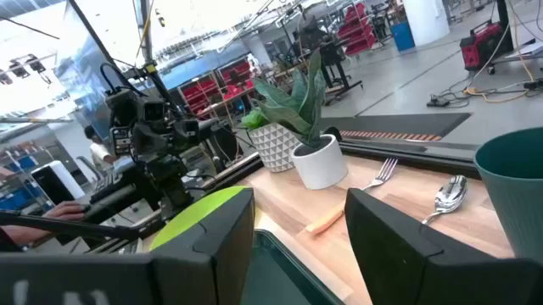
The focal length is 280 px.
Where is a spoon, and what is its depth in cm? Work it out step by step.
Position in the image: (451, 194)
Edges: (437, 194), (454, 210)
Apparent size = √((454 - 437)² + (210 - 194)²) = 23 px
Actual size ≈ 2.8 cm
Depth = focal length × actual size / apparent size = 280 × 2.8 / 23 = 34.1 cm
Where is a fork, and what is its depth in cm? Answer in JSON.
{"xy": [317, 227], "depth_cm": 41.0}
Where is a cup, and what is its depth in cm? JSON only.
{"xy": [510, 155], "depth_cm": 24.4}
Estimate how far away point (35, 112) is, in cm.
371.2
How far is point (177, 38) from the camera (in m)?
4.436
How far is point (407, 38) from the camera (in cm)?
508.8
